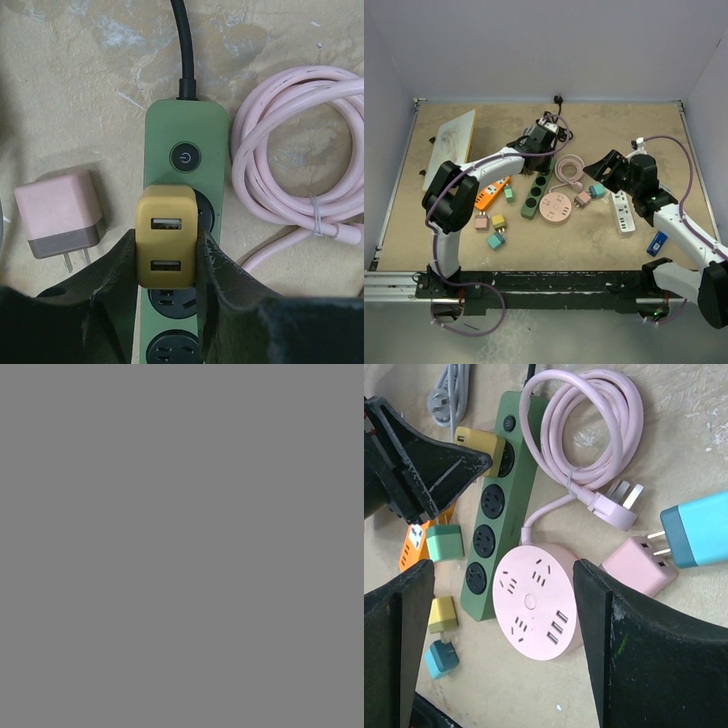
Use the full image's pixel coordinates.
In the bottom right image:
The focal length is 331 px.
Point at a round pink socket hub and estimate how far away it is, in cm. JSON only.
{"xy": [534, 597], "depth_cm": 30.7}
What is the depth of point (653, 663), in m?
0.069
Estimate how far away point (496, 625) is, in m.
0.395
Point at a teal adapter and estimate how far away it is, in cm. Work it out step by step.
Location: (711, 527)
Edges: (693, 501), (711, 562)
Apparent size = sqrt((711 - 693)**2 + (562 - 501)**2) = 64 px
Physical size ~ 4.0 cm
Depth = focal length * physical size / apparent size = 331 * 4.0 / 64 = 20.7 cm
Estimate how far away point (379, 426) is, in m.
0.226
